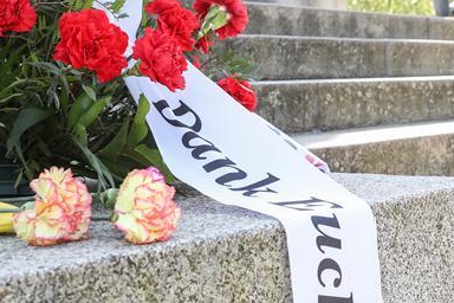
The pink carnation at column 54, row 210 and the white ribbon at column 312, row 251 are 9.0 inches apart.
The spot at pixel column 422, row 214 and the spot at pixel column 150, row 260 are 13.2 inches apart.
The spot at pixel column 351, row 257 and the spot at pixel column 330, row 269 are 1.1 inches apart.
The pink carnation at column 54, row 210 is at a depth of 31.3 inches.
The camera sees the white ribbon at a depth of 35.3 inches.
